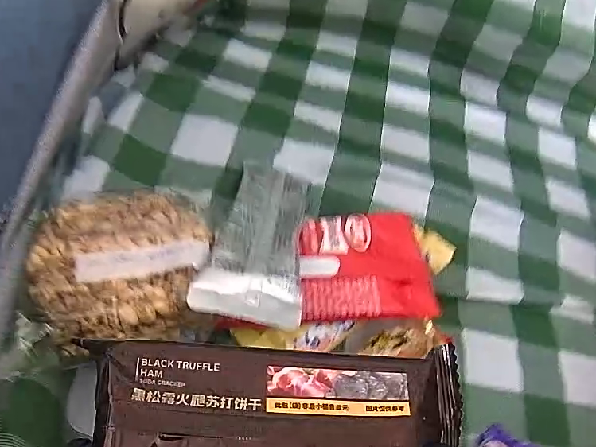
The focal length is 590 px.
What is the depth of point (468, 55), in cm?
42.6
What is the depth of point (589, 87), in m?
0.412
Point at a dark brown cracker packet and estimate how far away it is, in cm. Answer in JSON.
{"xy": [260, 429], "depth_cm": 13.7}
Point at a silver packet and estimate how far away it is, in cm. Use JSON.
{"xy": [247, 281], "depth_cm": 21.0}
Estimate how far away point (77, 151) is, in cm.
30.4
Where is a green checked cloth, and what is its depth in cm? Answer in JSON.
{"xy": [516, 9], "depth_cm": 37.2}
